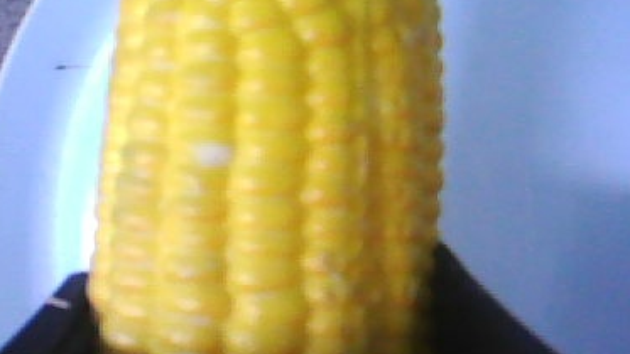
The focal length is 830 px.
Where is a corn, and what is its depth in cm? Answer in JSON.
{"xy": [267, 208], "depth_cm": 8.6}
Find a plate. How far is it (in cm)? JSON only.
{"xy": [620, 46], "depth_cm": 14.5}
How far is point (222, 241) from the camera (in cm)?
8.6
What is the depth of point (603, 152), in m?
0.147
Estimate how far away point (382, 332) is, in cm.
9.1
